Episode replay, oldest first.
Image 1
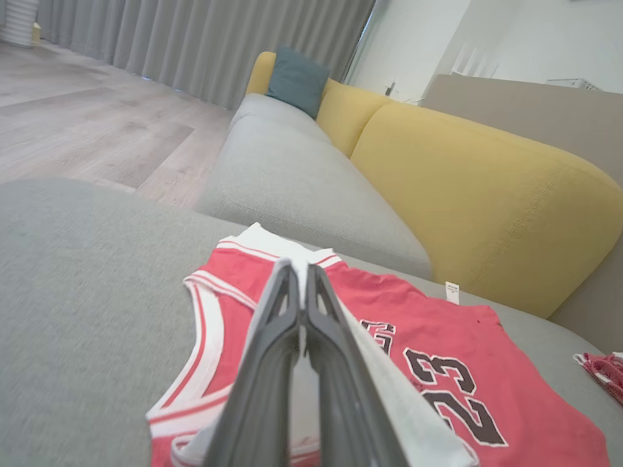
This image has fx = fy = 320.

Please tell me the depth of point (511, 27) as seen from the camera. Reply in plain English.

1.747 m.

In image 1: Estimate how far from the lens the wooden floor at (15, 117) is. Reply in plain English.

Somewhere near 1.315 m.

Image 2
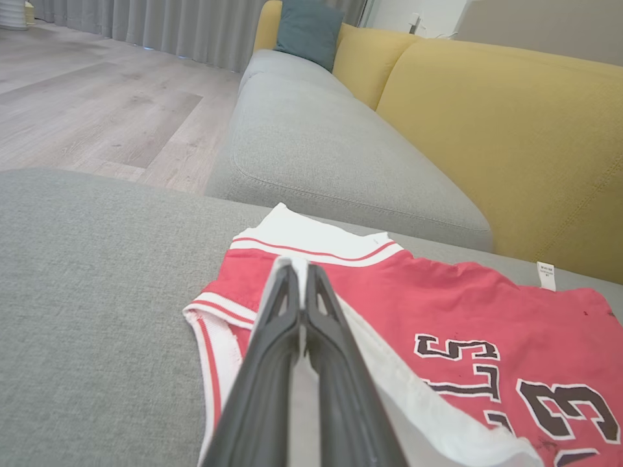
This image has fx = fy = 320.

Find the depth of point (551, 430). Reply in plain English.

Looks like 0.192 m.

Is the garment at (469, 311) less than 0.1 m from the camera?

no

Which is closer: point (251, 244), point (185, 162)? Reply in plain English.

It looks like point (251, 244) is nearer.

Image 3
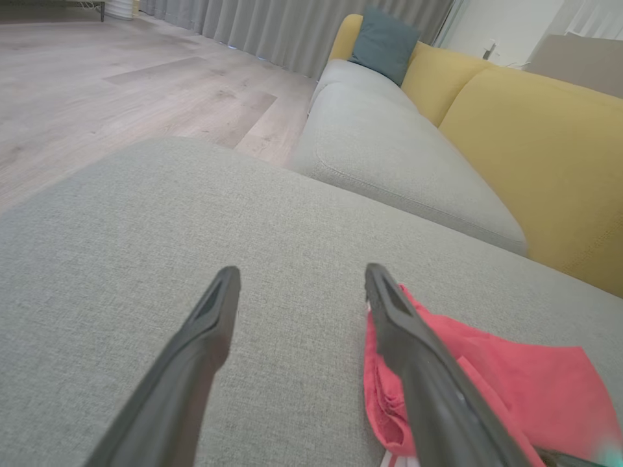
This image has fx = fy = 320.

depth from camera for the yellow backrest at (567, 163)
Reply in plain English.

The yellow backrest at (567, 163) sits about 0.775 m away.

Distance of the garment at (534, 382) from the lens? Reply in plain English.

I'd say 0.230 m.

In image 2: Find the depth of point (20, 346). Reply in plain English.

The camera is 0.152 m from point (20, 346).

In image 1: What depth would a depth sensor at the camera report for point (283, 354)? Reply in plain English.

Roughly 0.071 m.

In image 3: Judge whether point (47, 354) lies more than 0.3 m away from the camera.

no

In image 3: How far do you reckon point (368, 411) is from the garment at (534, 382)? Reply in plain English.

I get 0.133 m.

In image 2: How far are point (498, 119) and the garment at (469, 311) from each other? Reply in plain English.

Close to 0.669 m.

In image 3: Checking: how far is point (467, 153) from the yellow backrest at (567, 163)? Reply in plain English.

Just about 0.509 m.

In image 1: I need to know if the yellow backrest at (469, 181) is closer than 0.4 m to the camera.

no

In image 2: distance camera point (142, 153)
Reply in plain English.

Maybe 1.209 m.

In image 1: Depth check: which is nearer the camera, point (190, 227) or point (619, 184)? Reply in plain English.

Point (190, 227) is in front.

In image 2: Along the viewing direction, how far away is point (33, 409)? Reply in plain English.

About 0.131 m from the camera.

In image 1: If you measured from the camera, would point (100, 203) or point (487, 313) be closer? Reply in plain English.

Going with point (100, 203).

